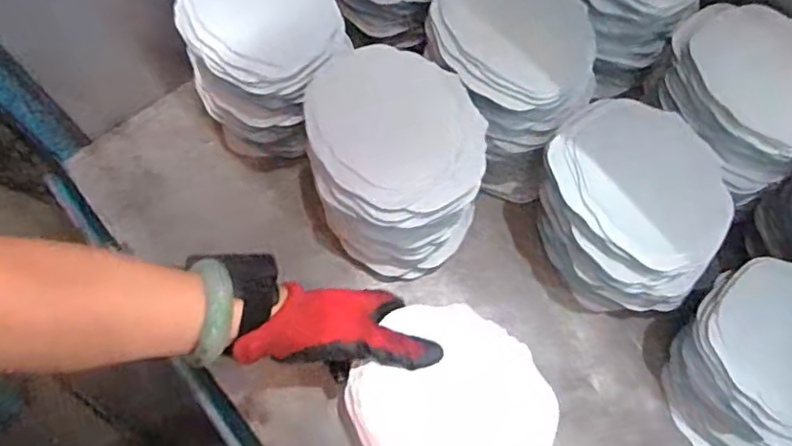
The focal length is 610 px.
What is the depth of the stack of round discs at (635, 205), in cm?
61.9
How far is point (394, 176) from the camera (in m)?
0.541
